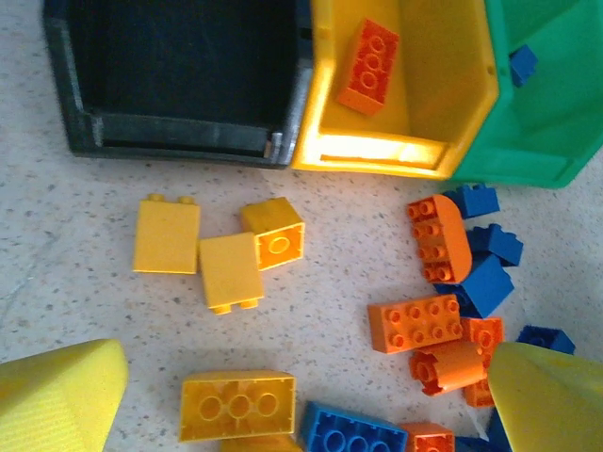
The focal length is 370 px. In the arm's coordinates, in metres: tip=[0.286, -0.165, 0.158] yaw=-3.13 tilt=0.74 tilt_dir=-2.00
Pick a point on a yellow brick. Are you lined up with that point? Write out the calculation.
Yellow brick: pixel (168, 225)
Where the gripper would land, going straight down: (222, 320)
Error right in the picture: about -0.035 m
Error up in the picture: about 0.051 m
Picture right, in the arm's axes = (cos(yaw), sin(yaw)) = (cos(-3.13), sin(-3.13)) = (-1.000, -0.012)
Picture up, in the arm's axes = (-sin(yaw), cos(yaw)) = (0.012, -1.000)
Move = error right * picture right + error up * picture up = -0.035 * (-1.000, -0.012) + 0.051 * (0.012, -1.000) = (0.036, -0.051) m
New position = tip + move = (0.286, -0.165) + (0.036, -0.051) = (0.322, -0.216) m
Length of the move = sqrt(0.036^2 + (-0.051)^2) = 0.062 m
Lined up (within 0.02 m)? 0.062 >= 0.02, so no
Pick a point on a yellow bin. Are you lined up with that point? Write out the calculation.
Yellow bin: pixel (443, 91)
Where the gripper would land, going straight down: (222, 320)
Error right in the picture: about 0.141 m
Error up in the picture: about 0.156 m
Picture right, in the arm's axes = (cos(yaw), sin(yaw)) = (cos(-3.13), sin(-3.13)) = (-1.000, -0.012)
Picture up, in the arm's axes = (-sin(yaw), cos(yaw)) = (0.012, -1.000)
Move = error right * picture right + error up * picture up = 0.141 * (-1.000, -0.012) + 0.156 * (0.012, -1.000) = (-0.139, -0.158) m
New position = tip + move = (0.286, -0.165) + (-0.139, -0.158) = (0.147, -0.323) m
Length of the move = sqrt((-0.139)^2 + (-0.158)^2) = 0.210 m
Lined up (within 0.02 m)? 0.210 >= 0.02, so no
